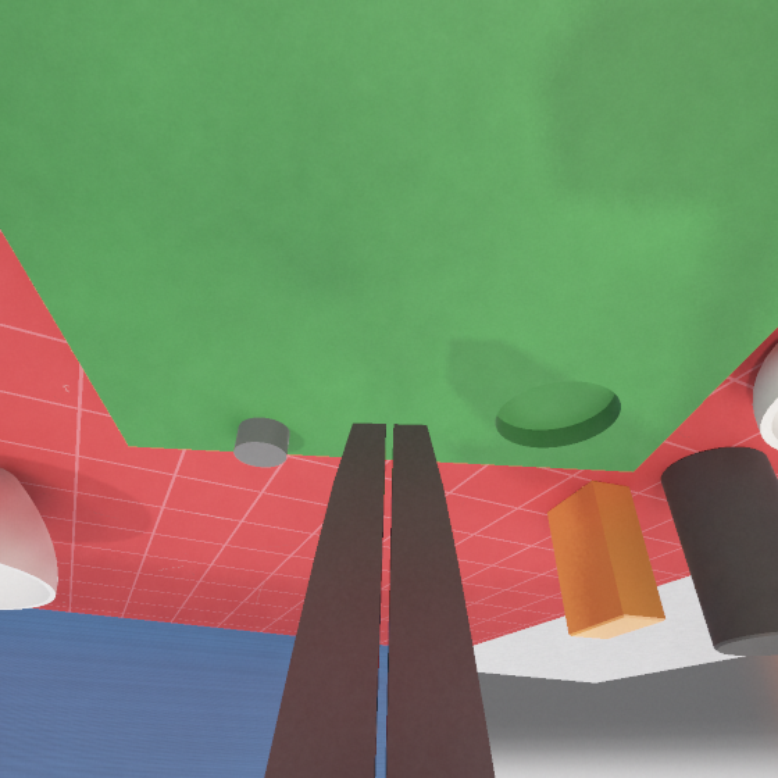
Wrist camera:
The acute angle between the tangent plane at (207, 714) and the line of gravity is 0°.
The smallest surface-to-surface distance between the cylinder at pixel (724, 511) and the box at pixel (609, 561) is 1.4 centimeters.
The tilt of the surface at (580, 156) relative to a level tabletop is 0°.
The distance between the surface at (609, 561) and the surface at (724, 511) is 4.8 centimeters.
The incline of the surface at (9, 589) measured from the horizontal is 71°.
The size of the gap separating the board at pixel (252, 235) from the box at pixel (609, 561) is 3.2 centimeters.
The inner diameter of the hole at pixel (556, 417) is 4.1 centimeters.
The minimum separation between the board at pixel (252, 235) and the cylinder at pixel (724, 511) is 2.9 centimeters.
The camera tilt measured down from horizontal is 36°.
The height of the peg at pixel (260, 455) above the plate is 1.0 centimeters.
